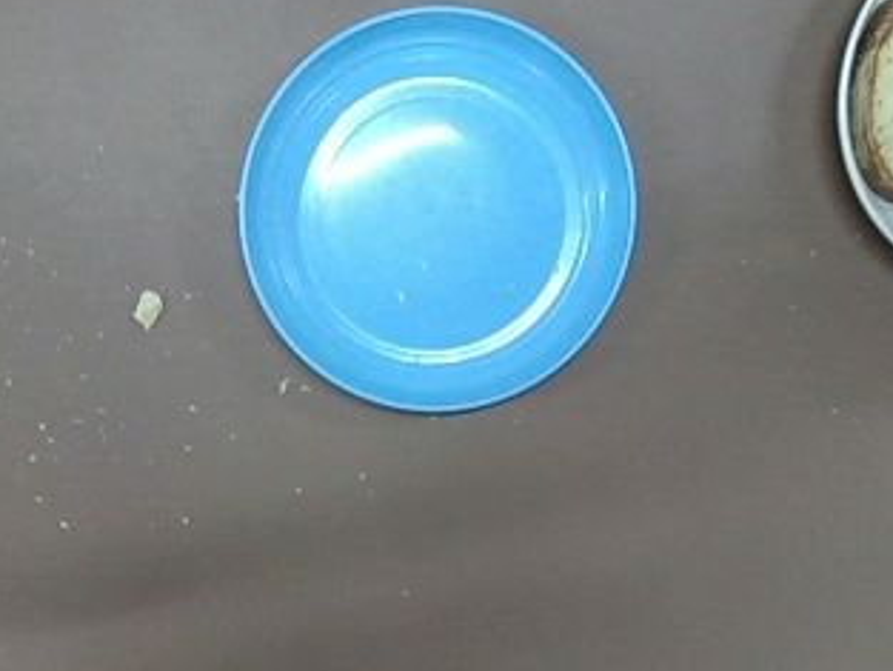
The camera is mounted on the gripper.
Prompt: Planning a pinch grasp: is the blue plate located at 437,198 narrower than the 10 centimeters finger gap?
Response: no

